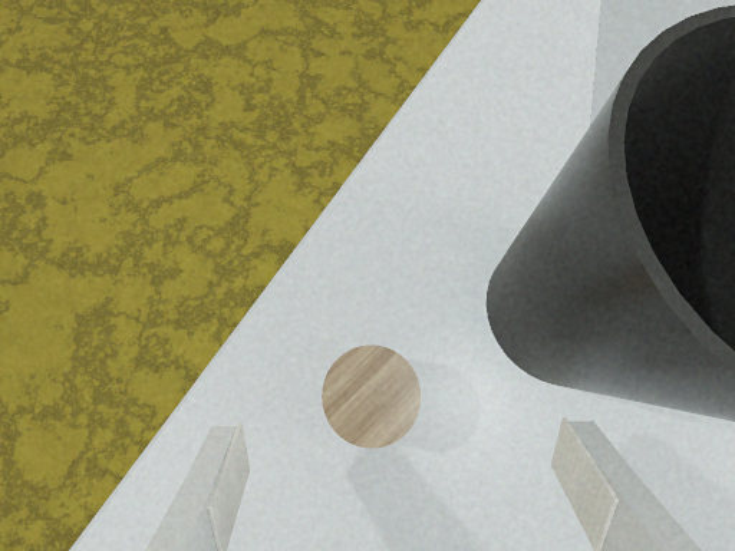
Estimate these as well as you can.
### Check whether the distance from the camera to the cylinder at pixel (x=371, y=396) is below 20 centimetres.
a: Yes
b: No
a

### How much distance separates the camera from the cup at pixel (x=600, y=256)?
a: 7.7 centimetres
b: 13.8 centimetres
a

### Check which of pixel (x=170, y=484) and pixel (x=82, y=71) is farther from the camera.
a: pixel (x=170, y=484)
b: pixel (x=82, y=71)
b

